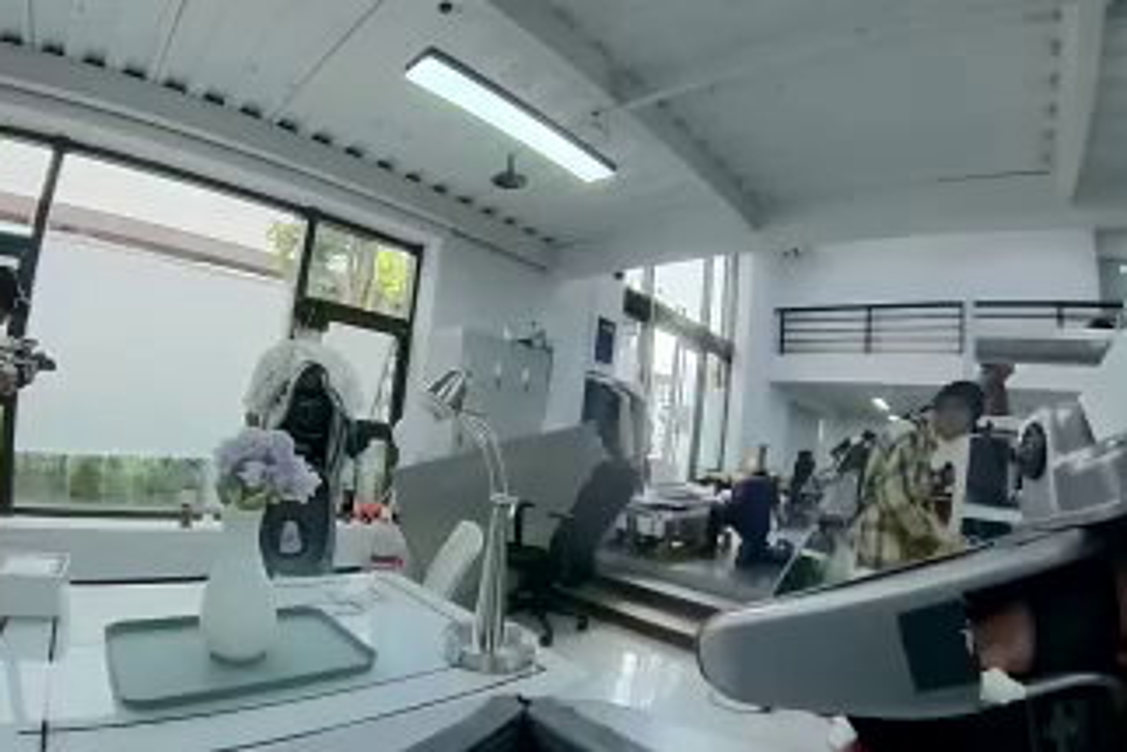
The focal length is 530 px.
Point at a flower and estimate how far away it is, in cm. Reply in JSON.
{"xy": [257, 470], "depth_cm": 60.8}
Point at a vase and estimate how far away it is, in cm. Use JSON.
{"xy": [243, 606], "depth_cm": 63.0}
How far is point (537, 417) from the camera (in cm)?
407.9
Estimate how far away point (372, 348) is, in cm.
386.0
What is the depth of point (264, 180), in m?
2.929
